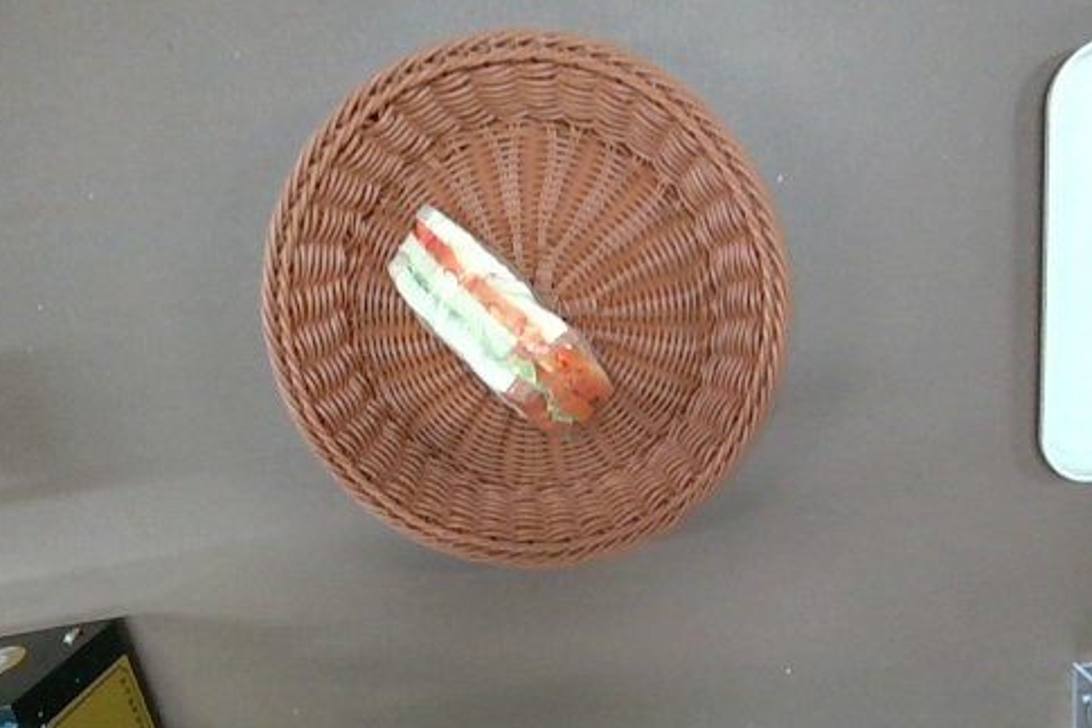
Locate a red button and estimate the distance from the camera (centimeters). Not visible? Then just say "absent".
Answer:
absent
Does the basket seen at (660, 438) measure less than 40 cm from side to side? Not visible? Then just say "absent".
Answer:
yes
